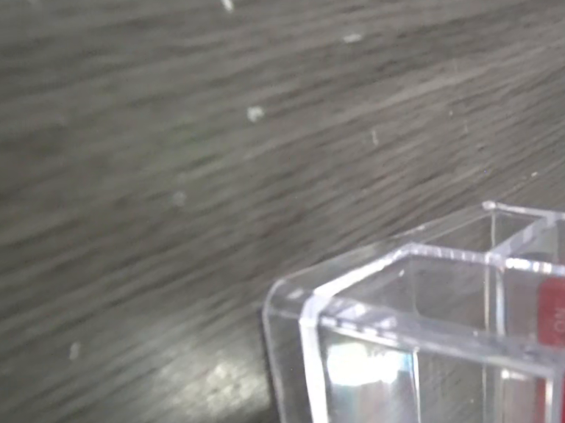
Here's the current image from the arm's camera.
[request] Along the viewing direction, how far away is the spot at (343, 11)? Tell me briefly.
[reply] The spot at (343, 11) lies at roughly 3 inches from the camera.
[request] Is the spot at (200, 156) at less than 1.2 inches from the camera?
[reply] No.
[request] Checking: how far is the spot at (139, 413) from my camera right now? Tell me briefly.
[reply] Looking through the camera, the spot at (139, 413) is about 3 inches away.
